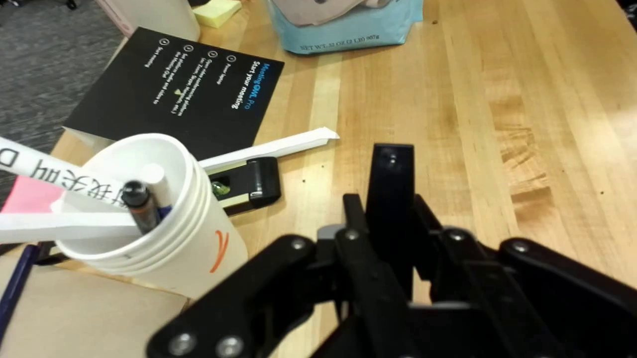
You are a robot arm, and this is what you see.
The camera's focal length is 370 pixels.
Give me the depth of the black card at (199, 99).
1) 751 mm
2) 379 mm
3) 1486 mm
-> 2
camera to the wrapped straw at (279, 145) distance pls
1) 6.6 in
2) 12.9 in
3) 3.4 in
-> 2
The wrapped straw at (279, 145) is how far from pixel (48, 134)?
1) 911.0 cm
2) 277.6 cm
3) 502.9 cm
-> 2
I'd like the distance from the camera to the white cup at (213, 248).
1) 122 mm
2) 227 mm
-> 2
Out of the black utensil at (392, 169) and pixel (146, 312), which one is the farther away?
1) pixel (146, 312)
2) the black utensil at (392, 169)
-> 1
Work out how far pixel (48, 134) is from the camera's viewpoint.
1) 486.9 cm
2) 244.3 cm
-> 2
